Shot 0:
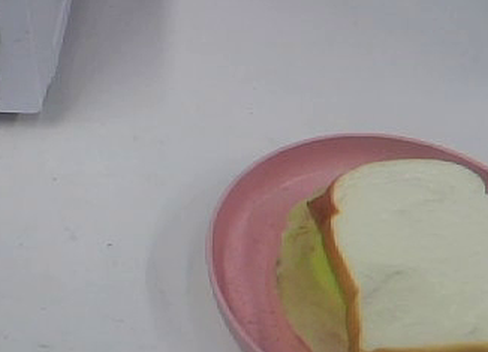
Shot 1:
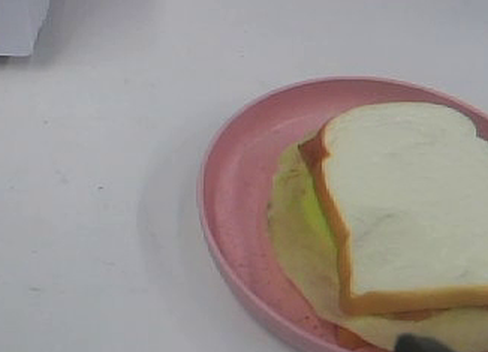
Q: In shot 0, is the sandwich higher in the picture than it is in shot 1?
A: No.
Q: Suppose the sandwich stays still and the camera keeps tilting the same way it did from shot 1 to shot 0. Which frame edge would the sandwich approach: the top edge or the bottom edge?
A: The bottom edge.
